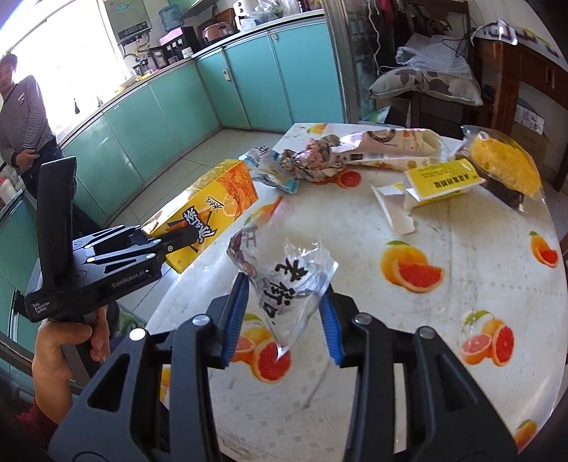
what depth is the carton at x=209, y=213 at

approx. 21.5 centimeters

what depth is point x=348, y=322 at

approx. 7.9 centimeters

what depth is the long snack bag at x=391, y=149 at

approx. 27.3 centimeters

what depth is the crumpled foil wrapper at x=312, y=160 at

approx. 26.9 centimeters

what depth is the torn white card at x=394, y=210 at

approx. 22.8 centimeters

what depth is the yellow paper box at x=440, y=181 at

approx. 19.4 centimeters

